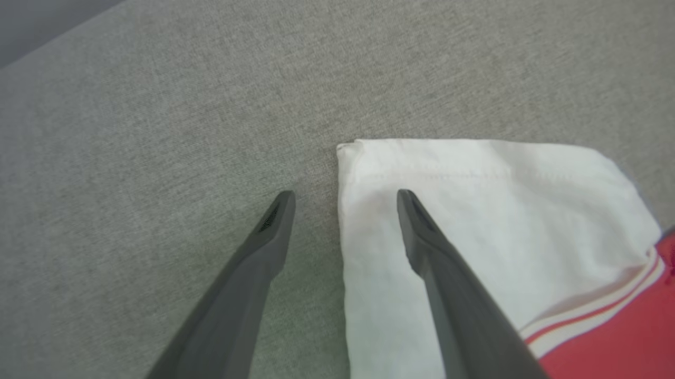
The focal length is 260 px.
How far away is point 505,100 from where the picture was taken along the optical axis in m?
0.118

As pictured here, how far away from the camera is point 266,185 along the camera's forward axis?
11.2 centimetres

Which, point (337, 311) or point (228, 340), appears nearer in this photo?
point (228, 340)

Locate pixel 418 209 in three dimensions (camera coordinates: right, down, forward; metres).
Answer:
(0.028, 0.010, 0.088)

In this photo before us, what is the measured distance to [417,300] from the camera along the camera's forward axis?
0.354 ft

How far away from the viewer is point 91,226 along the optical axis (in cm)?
11.0

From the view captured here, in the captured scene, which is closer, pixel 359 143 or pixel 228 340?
pixel 228 340

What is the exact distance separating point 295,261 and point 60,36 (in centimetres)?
16.0

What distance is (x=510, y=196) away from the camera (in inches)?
4.28

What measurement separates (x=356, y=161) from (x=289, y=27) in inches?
2.77

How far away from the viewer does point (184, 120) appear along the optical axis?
11.3 cm

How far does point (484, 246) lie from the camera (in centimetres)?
10.6

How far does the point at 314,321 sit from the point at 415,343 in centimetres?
4.4

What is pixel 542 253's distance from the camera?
4.15 inches

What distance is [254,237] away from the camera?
3.16 inches

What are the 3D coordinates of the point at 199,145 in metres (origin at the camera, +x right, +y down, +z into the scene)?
(-0.061, -0.016, 0.113)

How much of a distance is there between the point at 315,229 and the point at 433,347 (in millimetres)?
73

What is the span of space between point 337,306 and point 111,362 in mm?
105

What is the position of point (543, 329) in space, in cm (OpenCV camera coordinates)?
(9.2, 6.7, 11.0)

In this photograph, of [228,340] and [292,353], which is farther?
[292,353]

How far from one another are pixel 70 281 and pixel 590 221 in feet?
0.746
